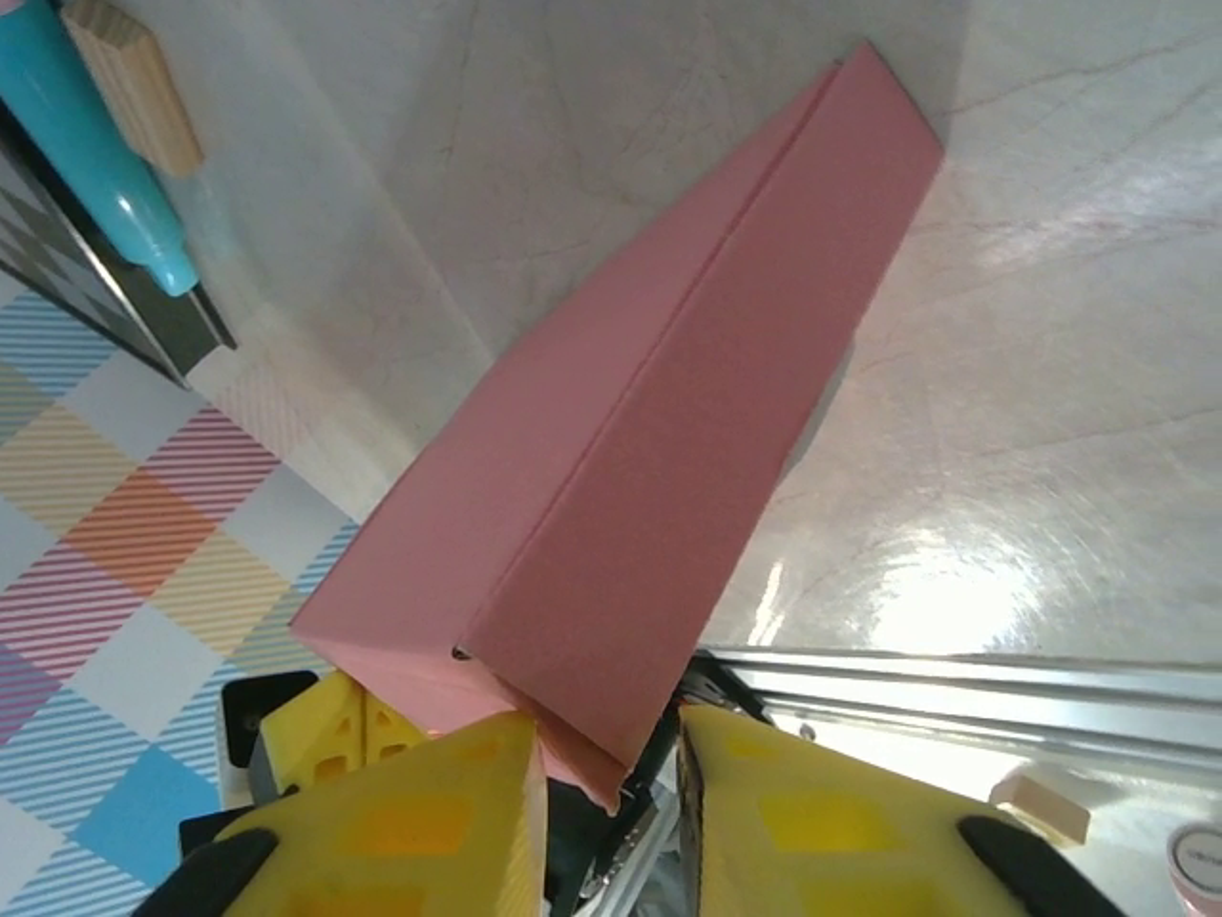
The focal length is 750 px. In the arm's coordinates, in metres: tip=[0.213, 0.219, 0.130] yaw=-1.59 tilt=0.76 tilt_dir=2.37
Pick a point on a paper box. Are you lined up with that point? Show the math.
Paper box: at (648, 440)
Where the gripper would land if lowered straight down: (634, 711)
Error right in the image ≈ -0.015 m
Error up in the image ≈ 0.012 m
Image right, in the arm's axes = (cos(yaw), sin(yaw)) = (cos(-1.59), sin(-1.59)) = (-0.019, -1.000)
Image up, in the arm's axes = (-sin(yaw), cos(yaw)) = (1.000, -0.019)
Move = error right × image right + error up × image up = -0.015 × (-0.019, -1.000) + 0.012 × (1.000, -0.019) = (0.012, 0.015) m
Goal = tip + move = (0.213, 0.219) + (0.012, 0.015) = (0.225, 0.234) m
Distance to move = √(0.012² + 0.015²) = 0.019 m
Lined up (within 0.02 m)? 0.019 < 0.02, so yes
